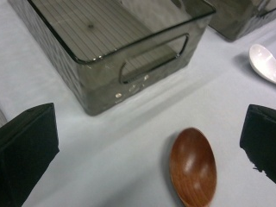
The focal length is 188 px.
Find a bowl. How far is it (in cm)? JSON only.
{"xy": [193, 166], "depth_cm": 16.2}
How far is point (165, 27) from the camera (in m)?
0.26
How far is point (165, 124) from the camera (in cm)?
19.7
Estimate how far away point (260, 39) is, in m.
0.30
